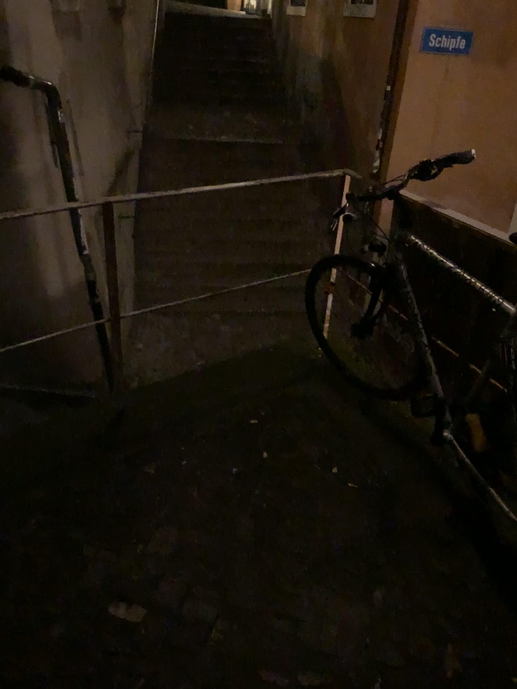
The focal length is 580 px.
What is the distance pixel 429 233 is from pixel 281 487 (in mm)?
1082

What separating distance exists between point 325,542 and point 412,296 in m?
1.00

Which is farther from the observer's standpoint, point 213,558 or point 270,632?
point 213,558

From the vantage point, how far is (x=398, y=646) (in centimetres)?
158

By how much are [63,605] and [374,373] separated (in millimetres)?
1598

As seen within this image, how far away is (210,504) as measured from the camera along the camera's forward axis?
2.00m

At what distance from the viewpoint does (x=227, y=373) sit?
2.79 metres

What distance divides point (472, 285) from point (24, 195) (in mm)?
2665

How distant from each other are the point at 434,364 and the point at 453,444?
30 centimetres

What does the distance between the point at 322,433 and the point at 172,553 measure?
0.85 m

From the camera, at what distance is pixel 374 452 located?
91.4 inches

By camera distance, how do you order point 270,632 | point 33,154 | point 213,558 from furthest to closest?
point 33,154, point 213,558, point 270,632

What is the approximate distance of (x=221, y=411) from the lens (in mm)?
2507

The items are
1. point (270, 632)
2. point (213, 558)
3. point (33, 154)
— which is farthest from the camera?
point (33, 154)

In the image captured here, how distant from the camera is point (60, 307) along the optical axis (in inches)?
154

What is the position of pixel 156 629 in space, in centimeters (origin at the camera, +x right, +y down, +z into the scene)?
(-28, 77, 157)

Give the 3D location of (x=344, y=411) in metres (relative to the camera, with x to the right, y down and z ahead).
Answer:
(0.38, 0.30, 2.57)

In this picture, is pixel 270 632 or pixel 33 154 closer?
pixel 270 632

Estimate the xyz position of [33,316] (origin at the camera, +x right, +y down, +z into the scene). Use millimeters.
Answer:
(-1434, -182, 3696)

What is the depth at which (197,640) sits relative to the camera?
1.55m

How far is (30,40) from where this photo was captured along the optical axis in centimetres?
334

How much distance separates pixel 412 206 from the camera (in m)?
2.23
